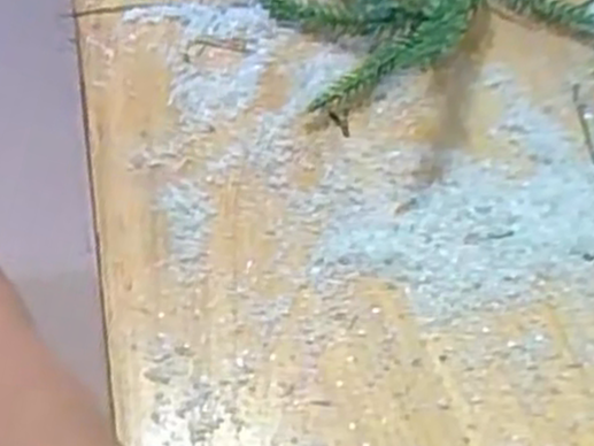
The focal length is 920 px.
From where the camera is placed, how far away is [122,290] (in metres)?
0.255

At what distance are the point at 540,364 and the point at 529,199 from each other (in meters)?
0.054

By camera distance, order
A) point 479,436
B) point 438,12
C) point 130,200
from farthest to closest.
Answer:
point 438,12 → point 130,200 → point 479,436

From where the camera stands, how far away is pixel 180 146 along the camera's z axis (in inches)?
11.41

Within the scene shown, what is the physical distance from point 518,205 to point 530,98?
2.00 inches

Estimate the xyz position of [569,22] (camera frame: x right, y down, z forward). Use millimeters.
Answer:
(94, -70, 327)

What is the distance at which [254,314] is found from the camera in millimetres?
250

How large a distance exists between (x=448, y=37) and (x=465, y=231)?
8.0cm

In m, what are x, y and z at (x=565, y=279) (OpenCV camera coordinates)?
(0.073, 0.015, 0.254)

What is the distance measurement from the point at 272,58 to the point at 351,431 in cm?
14.5

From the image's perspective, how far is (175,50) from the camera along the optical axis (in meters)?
0.322

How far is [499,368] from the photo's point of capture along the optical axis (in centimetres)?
23.8

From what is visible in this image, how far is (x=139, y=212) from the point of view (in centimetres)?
27.2

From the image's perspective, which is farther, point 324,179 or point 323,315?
point 324,179

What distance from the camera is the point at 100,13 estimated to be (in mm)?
334

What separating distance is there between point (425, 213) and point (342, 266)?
0.099ft

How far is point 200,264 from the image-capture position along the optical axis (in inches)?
10.26

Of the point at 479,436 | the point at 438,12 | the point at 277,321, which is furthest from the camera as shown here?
the point at 438,12

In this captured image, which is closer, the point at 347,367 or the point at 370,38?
the point at 347,367

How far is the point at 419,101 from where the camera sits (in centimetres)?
30.2

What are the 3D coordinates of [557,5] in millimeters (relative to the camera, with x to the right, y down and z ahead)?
(91, -77, 331)

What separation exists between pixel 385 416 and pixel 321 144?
0.317 ft

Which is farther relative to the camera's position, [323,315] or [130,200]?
[130,200]
